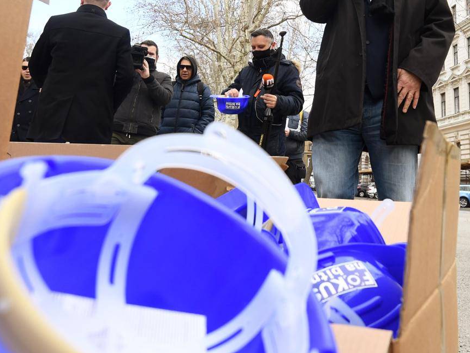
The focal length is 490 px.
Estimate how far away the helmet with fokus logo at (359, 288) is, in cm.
84.9
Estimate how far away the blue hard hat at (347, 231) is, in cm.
114.4
